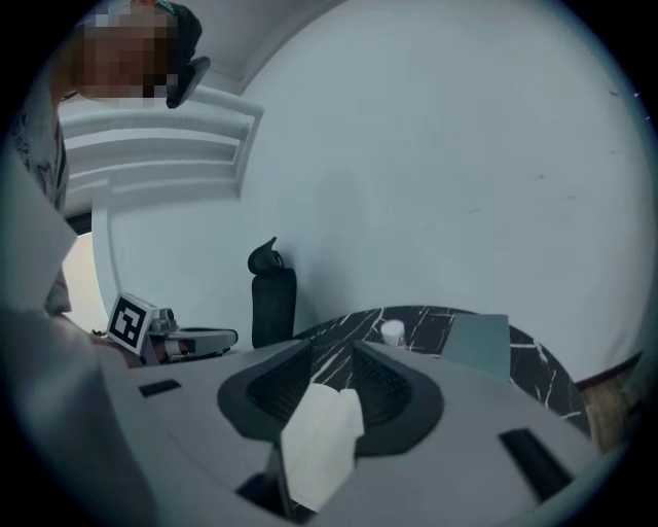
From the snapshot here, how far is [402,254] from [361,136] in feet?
1.618

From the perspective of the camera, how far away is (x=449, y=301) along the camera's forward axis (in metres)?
0.472

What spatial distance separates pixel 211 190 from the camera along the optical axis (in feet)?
3.080

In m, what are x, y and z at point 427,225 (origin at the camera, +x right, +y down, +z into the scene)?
(0.331, -0.130, 0.473)

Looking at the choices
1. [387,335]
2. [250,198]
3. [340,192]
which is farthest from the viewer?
[250,198]

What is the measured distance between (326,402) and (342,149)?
828 millimetres

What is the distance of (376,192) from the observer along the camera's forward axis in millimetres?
542

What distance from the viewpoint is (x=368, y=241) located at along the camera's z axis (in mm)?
611

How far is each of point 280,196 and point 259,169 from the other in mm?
297

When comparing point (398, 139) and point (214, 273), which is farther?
point (214, 273)

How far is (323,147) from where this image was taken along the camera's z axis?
604mm

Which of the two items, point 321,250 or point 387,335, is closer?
point 387,335

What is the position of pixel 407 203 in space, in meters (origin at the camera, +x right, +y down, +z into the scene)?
(0.271, -0.213, 0.492)

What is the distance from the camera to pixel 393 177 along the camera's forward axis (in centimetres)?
49.3

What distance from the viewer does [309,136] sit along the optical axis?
62.1 centimetres

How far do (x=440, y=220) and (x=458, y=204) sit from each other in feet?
0.261

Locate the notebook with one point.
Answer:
(322,437)

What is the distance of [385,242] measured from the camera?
57.5 centimetres
